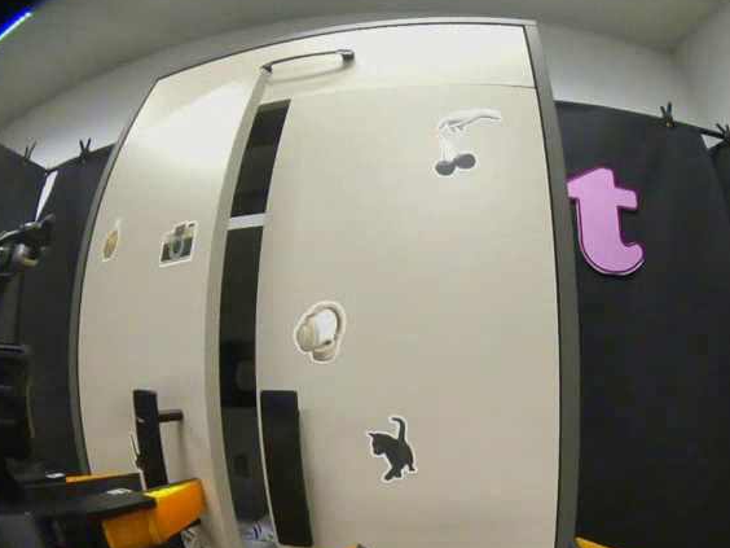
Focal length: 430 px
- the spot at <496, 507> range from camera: 25.8 cm
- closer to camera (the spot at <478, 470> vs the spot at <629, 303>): the spot at <478, 470>
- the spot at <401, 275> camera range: 32.2 cm
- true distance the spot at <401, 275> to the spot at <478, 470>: 18.2 cm
